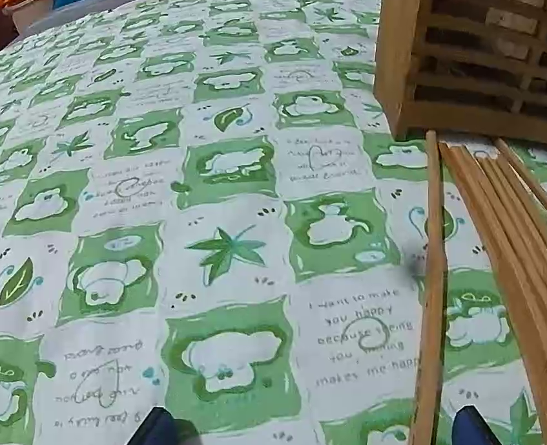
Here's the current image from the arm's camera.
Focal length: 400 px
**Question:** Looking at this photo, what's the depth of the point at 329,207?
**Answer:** 17.0 cm

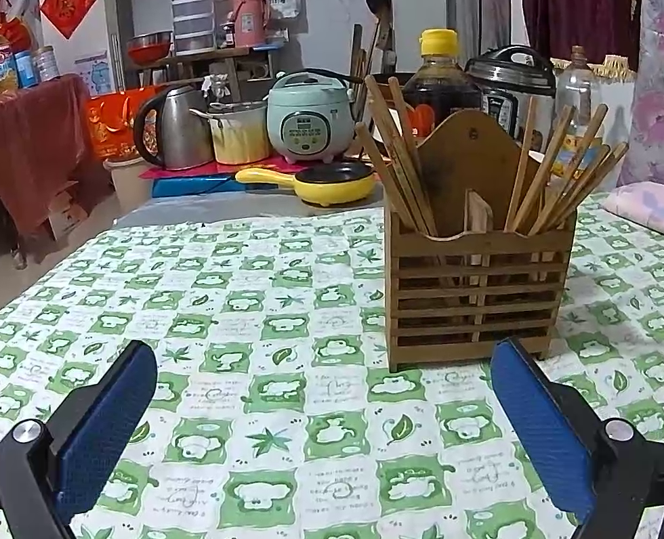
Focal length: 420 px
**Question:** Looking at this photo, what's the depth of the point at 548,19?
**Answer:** 86.6 cm

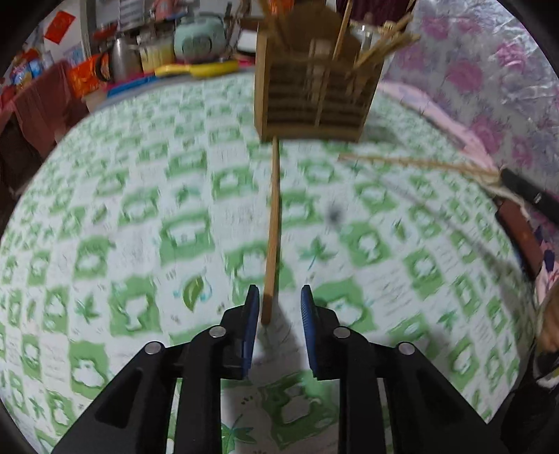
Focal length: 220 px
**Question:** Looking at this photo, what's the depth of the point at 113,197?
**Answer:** 17.1 cm

